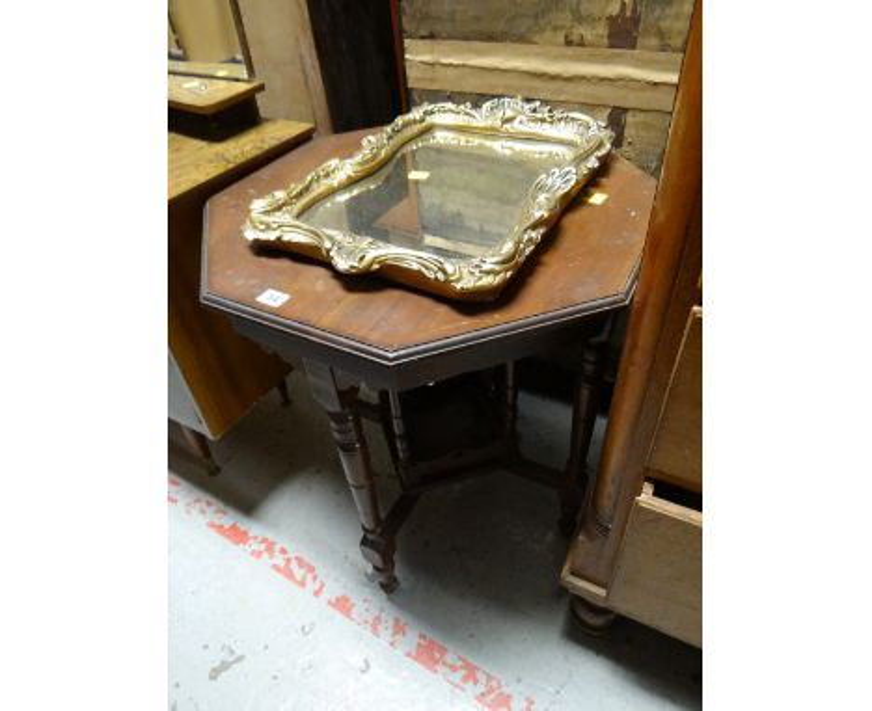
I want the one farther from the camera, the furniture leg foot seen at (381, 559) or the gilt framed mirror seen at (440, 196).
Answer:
The furniture leg foot
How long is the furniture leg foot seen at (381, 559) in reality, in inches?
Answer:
4.5 in
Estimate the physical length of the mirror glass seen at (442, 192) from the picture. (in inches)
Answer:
16.7 in
